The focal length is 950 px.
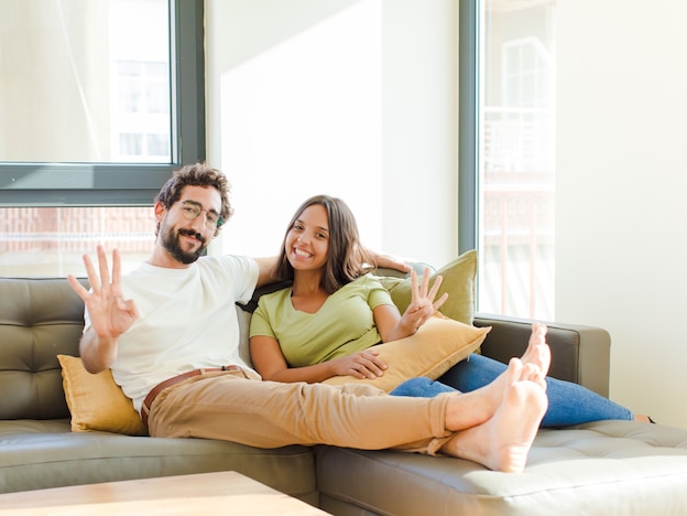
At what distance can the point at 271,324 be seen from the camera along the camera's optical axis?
289 centimetres

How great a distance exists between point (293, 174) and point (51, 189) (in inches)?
37.7

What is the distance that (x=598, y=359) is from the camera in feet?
8.80

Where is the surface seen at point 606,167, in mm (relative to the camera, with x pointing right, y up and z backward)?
(902, 312, -3258)

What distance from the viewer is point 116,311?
2.34 m

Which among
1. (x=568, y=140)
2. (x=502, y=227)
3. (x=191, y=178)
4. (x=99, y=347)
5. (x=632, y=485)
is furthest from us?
(x=502, y=227)

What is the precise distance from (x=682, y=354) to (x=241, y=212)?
69.8 inches

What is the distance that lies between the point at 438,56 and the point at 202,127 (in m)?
1.12

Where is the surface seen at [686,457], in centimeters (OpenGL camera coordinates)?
(74, -43, -206)

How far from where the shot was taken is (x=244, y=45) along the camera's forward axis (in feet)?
12.5

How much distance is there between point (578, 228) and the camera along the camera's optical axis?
3.38m

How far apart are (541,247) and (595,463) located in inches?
75.9

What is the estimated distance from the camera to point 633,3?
10.3 feet

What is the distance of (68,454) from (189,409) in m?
0.35

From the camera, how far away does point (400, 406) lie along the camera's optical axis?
2146 millimetres

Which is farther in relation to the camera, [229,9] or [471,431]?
[229,9]

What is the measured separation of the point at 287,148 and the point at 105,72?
0.78 meters

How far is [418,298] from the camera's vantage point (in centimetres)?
264

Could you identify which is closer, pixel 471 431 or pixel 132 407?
pixel 471 431

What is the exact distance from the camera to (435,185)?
425 centimetres

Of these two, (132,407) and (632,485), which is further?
(132,407)

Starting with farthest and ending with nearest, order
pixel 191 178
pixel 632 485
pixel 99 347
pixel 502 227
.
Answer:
pixel 502 227
pixel 191 178
pixel 99 347
pixel 632 485

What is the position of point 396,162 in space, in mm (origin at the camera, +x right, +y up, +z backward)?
(234, 417, -4148)
